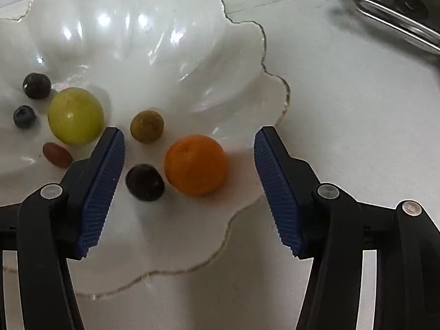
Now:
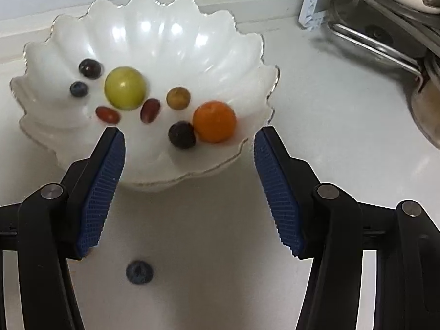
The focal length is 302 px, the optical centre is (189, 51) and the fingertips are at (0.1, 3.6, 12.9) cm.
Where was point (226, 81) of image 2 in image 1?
[212, 95]
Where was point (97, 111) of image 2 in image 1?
[44, 150]
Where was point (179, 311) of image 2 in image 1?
out of view
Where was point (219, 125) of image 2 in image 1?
[201, 176]
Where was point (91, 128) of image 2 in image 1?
[38, 171]
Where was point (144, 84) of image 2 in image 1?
[100, 110]
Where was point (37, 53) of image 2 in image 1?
out of view
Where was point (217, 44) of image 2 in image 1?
[201, 38]
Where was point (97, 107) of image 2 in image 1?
[44, 144]
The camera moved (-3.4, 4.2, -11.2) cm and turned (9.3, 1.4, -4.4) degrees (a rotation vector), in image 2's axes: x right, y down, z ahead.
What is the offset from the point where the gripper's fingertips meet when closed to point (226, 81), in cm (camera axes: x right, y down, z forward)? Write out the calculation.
Match in image 1: (212, 95)
Lens distortion: small
With the camera's turn undone = (212, 95) rotated by (-9.3, -1.4, 4.4) degrees = (200, 148)
Shift in y = 148 - 81 = 67 px
Pixels from centre = 148 - 51 = 97 px
Depth = (focal length * move down - pixels from centre * move ahead) / shift = (302 * 4.2 - 97 * (-11.2)) / 67 = (1268.4 - (-1086.4)) / 67 = 2354.8 / 67 = 35.1 cm
Right of the camera = (x - centre x) * depth / focal length = (226 - 189) * 35.1 / 302 = 4.3 cm
Down from the camera = (y - centre y) * depth / focal length = (81 - 51) * 35.1 / 302 = 3.5 cm
From the fingertips = (right, down, depth) - fingertips = (4.3, 3.5, 35.1) - (0.1, 3.6, 12.9) = (4.2, -0.1, 22.2) cm
Between the fingers? no
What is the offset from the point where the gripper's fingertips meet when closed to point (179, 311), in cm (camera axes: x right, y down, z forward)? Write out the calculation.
Match in image 1: out of view, so can't triangulate
Depth by eye ~ 17.6 cm
Right of the camera ~ -0.8 cm
Down from the camera ~ 20.9 cm
From the fingertips = (right, down, depth) - fingertips = (-0.8, 20.9, 17.6) - (0.1, 3.6, 12.9) = (-0.9, 17.3, 4.7) cm
Between the fingers? no
